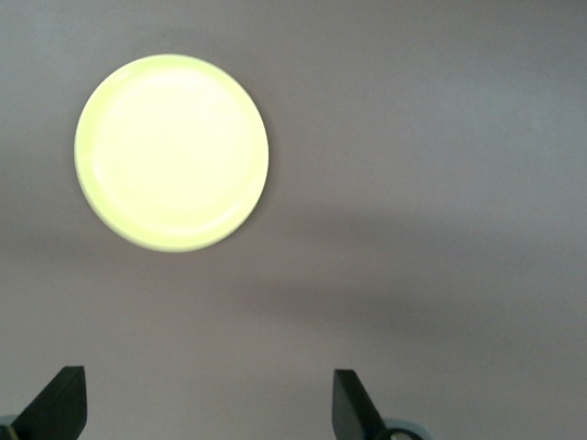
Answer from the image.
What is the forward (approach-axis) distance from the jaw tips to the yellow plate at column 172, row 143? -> About 26.5 cm.
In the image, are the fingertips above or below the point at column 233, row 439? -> Above.
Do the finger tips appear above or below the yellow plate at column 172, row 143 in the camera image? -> Below.
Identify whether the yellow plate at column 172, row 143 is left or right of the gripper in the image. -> Left.
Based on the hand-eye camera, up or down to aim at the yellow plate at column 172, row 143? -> Up.
